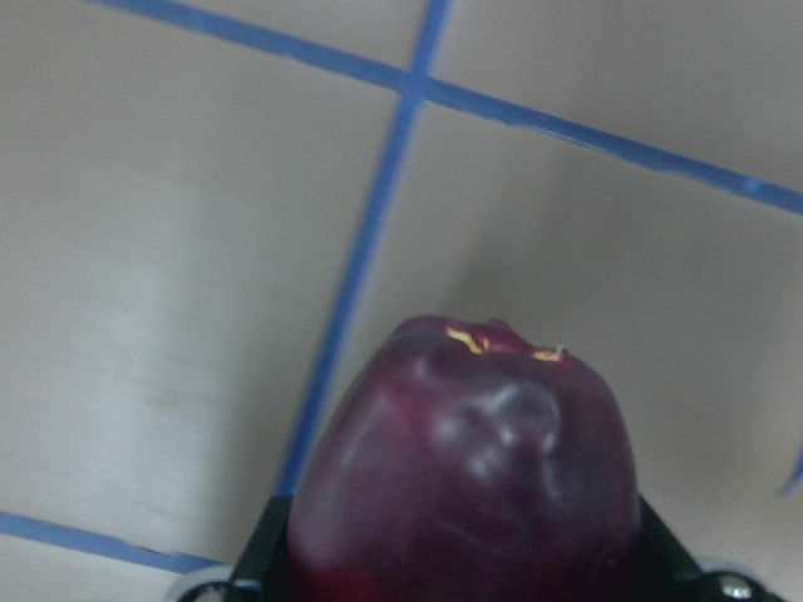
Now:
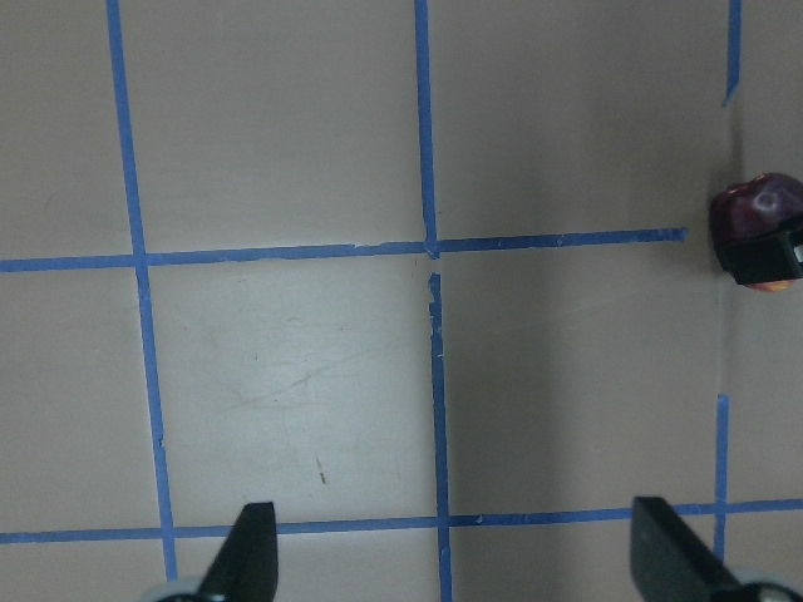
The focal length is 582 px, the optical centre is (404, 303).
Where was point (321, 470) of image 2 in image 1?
out of view
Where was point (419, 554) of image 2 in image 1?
out of view
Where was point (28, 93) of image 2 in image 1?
out of view
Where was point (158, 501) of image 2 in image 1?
out of view
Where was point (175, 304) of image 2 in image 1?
out of view
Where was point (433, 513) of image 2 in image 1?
out of view
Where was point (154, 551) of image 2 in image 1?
out of view
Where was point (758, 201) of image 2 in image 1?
out of view
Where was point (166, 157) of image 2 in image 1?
out of view
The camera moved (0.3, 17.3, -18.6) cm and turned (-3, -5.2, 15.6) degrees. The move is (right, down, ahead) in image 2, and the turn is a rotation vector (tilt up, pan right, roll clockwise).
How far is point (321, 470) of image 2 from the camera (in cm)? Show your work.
In image 1: out of view, so can't triangulate
Depth ≈ 49.8 cm
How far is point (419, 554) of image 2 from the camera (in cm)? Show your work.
In image 1: out of view, so can't triangulate
Depth ≈ 50.8 cm
